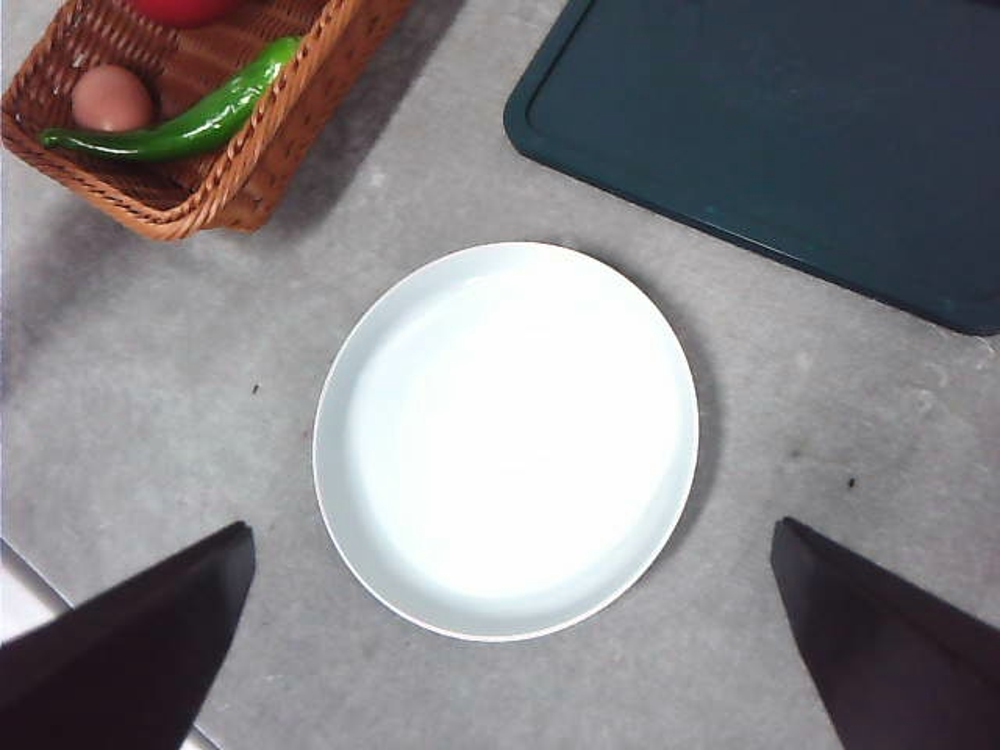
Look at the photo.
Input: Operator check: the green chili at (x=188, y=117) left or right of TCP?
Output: Left.
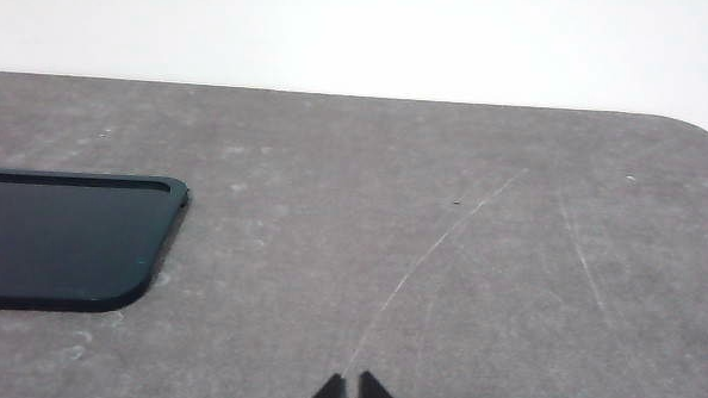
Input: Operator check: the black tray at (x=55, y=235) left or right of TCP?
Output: Left.
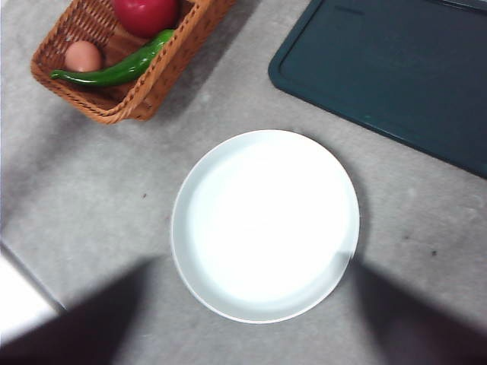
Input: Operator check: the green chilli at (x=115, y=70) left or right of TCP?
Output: Left.
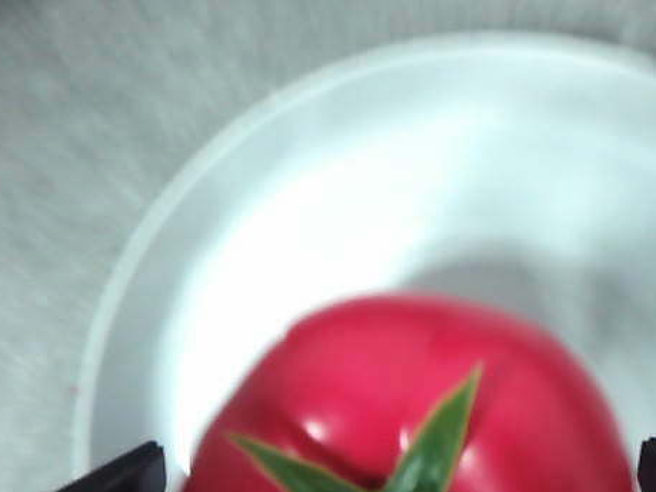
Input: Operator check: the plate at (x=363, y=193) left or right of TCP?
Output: Left.
